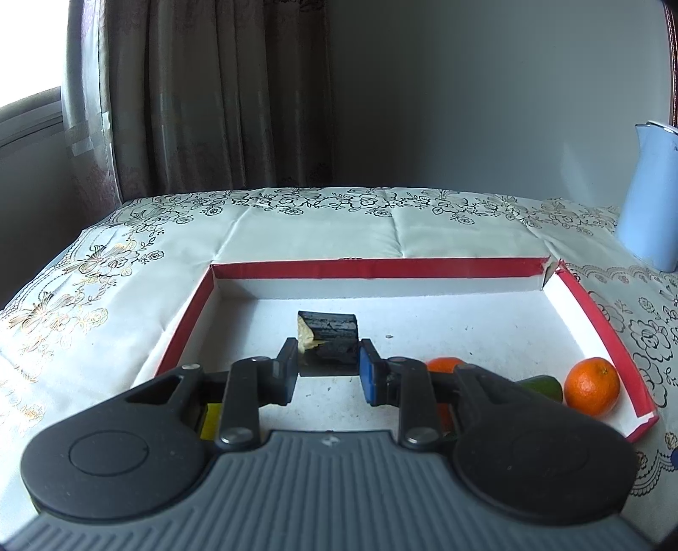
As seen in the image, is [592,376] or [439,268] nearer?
[592,376]

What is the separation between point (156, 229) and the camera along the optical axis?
39.4 cm

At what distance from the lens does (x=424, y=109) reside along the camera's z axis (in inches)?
37.90

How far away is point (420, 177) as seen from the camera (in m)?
1.093

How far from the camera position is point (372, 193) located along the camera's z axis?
0.486 metres

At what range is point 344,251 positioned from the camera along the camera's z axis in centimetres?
33.7

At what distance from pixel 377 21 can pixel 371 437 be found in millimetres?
1231

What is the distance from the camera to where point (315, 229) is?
38.4 cm

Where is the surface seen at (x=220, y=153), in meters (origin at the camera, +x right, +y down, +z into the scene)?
(-0.274, -0.288, 0.723)

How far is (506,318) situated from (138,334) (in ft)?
1.028

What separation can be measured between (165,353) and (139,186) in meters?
0.534

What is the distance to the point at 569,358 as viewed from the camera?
0.636 ft

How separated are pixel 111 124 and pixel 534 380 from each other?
71.0cm

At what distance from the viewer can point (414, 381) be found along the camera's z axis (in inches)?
3.41

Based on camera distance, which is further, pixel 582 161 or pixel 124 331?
pixel 582 161

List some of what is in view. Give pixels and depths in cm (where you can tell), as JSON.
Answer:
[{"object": "red-rimmed tray", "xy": [373, 268], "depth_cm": 25.8}, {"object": "tangerine", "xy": [592, 386]}]

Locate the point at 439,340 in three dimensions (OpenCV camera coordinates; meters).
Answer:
(0.081, 0.054, 0.222)
